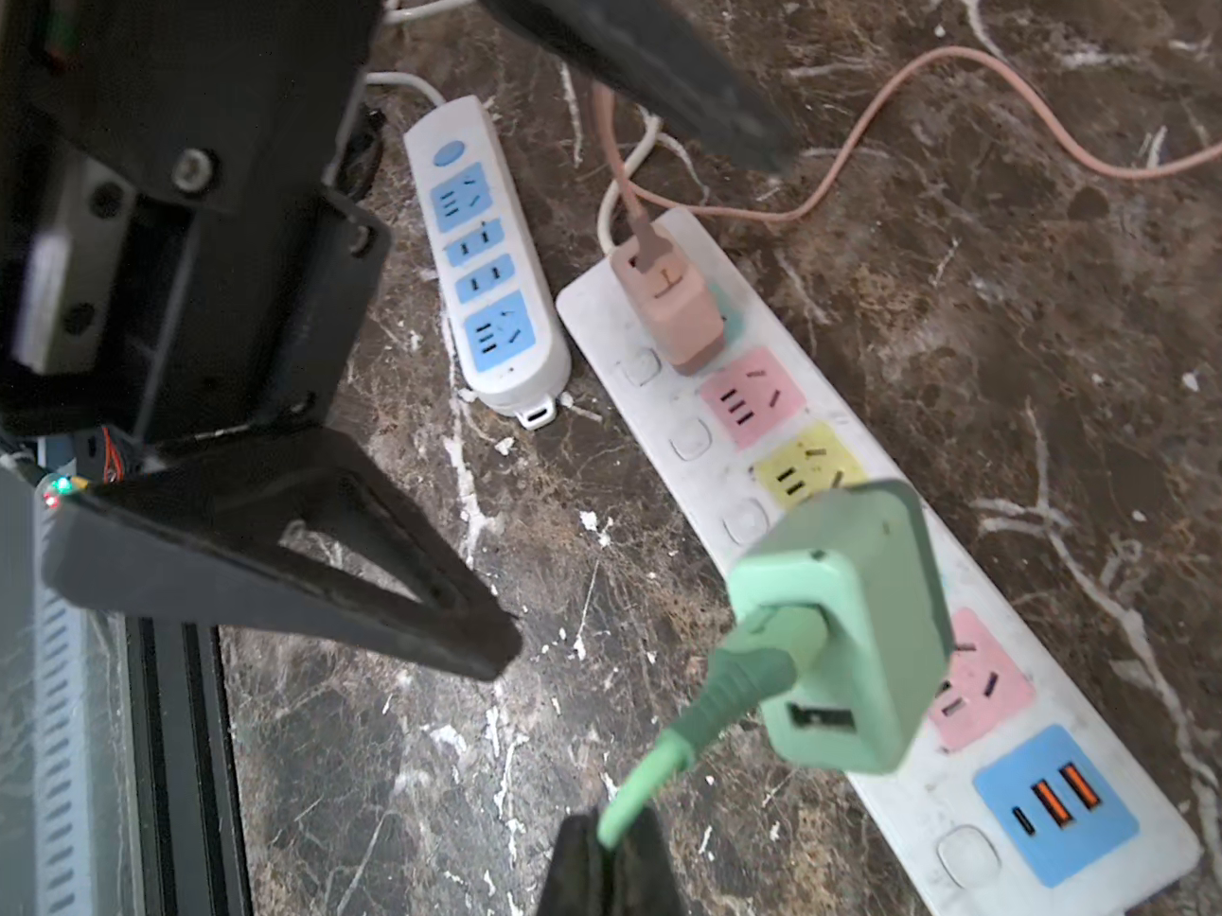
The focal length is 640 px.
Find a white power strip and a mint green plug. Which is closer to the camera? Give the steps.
White power strip: pixel (492, 281), depth ≈ 33.0 cm
Mint green plug: pixel (846, 565), depth ≈ 10.4 cm
Comparison: 10.4 < 33.0
Closer to the camera: mint green plug
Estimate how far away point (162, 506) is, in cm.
11.2
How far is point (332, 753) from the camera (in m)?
0.313
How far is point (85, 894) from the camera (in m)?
0.328
